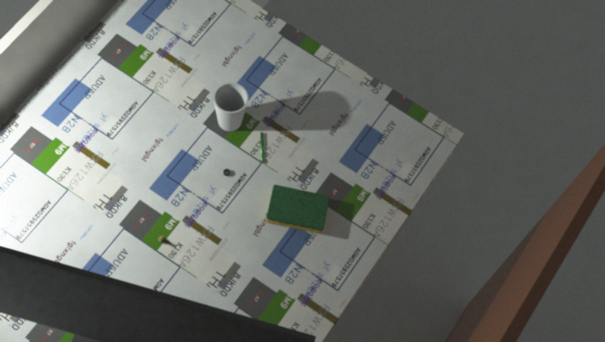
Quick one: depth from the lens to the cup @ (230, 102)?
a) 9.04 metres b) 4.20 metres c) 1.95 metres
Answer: c)
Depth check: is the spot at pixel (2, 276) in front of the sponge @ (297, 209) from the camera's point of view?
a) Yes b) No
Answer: a)
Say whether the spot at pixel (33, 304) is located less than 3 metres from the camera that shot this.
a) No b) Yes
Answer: b)
